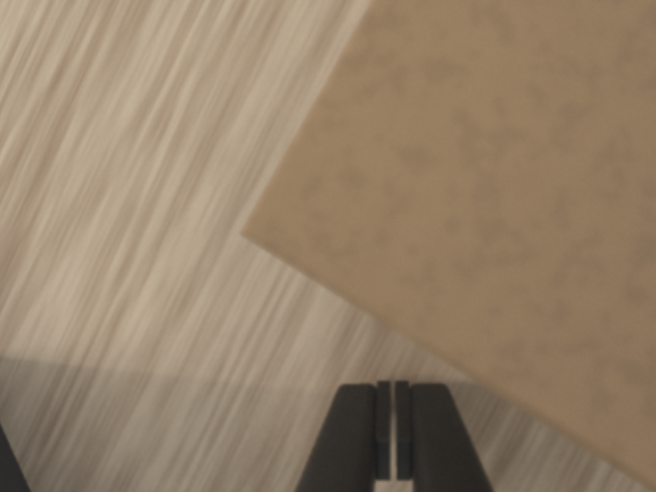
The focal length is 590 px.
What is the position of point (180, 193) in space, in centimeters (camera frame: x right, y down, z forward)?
(-2.8, -1.0, 11.9)

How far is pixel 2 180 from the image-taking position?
0.13m

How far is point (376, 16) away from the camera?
5.4 centimetres

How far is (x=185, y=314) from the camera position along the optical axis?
11.8 centimetres

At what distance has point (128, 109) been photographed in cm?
12.3

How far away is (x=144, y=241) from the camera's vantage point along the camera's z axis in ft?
0.40

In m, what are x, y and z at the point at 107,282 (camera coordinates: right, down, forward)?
(-0.043, 0.007, 0.122)

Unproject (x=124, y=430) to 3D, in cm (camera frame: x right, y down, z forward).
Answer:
(-4.0, 3.7, 12.0)

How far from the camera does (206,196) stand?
0.387 feet

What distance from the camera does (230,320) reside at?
0.378 feet

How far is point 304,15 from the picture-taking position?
0.376 ft

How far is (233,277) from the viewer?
0.12 metres
